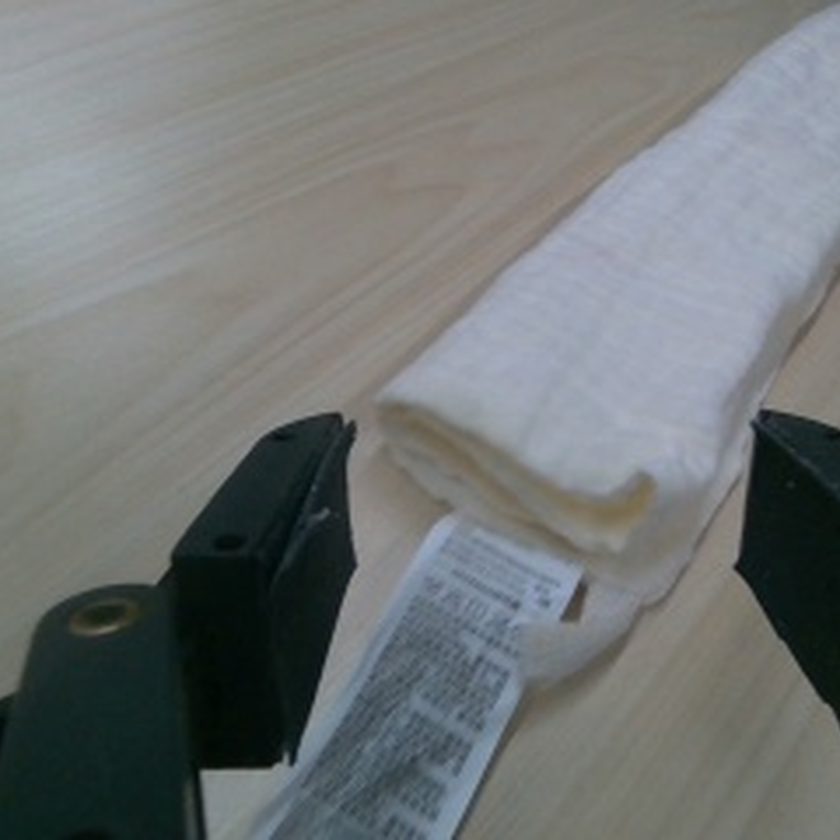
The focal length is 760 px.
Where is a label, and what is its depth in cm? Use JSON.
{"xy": [386, 778], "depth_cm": 13.5}
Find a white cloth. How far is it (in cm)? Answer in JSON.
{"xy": [565, 414], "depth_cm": 16.5}
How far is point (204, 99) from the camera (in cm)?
24.7
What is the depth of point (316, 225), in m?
0.22
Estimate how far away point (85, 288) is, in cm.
19.1
